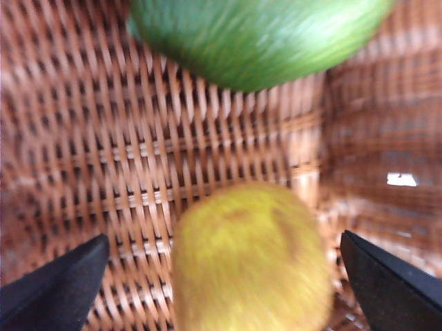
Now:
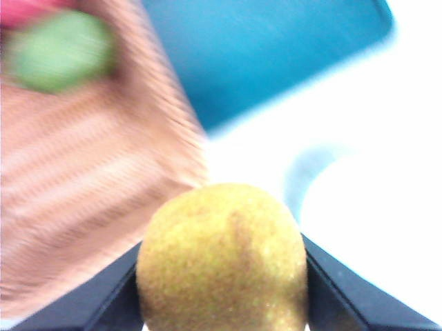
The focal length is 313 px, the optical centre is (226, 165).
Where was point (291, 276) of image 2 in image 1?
moved
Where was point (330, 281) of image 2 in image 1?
on the gripper
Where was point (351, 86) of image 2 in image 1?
out of view
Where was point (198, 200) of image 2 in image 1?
moved
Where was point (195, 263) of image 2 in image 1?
moved
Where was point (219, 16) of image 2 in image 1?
out of view
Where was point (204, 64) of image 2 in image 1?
out of view
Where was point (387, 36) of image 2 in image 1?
out of view
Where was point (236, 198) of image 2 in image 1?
moved
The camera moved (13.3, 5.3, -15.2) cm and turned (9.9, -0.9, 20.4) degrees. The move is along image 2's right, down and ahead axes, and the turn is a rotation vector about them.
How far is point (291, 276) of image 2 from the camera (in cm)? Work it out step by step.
In image 1: it moved, so can't triangulate
Depth by eye ≈ 8.3 cm
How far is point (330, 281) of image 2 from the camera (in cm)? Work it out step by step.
In image 1: it moves with the camera, so can't triangulate
Depth by eye ≈ 8.5 cm
